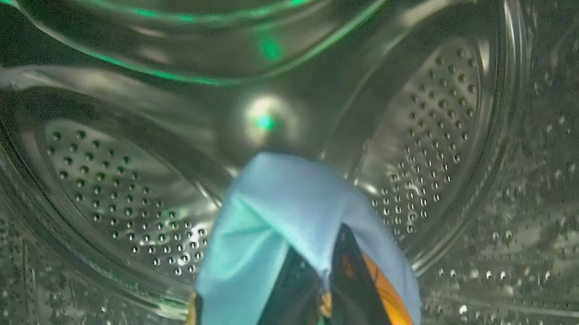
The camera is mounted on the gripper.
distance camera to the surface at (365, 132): 34.0 centimeters
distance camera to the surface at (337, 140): 33.9 centimeters
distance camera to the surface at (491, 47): 30.5 centimeters
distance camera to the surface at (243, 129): 33.3 centimeters
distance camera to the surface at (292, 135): 33.5 centimeters
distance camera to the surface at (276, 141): 33.6 centimeters
